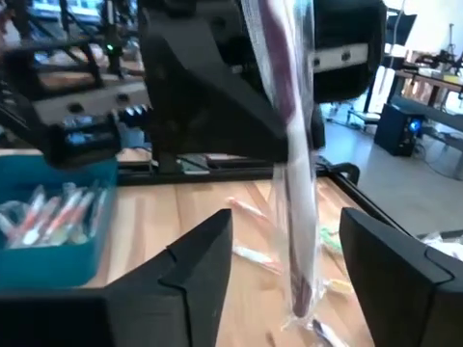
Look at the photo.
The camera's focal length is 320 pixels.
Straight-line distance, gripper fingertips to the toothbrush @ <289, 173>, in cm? about 2.2 cm
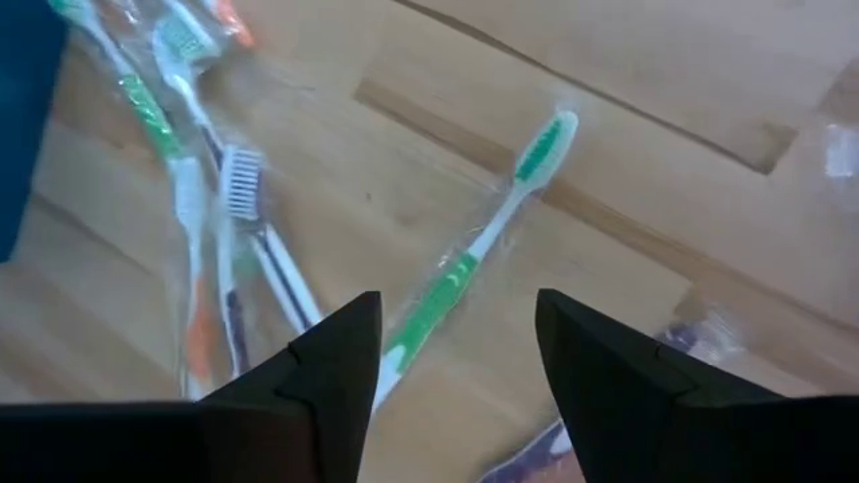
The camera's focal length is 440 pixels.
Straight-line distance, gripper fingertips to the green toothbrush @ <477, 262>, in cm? about 7.2 cm
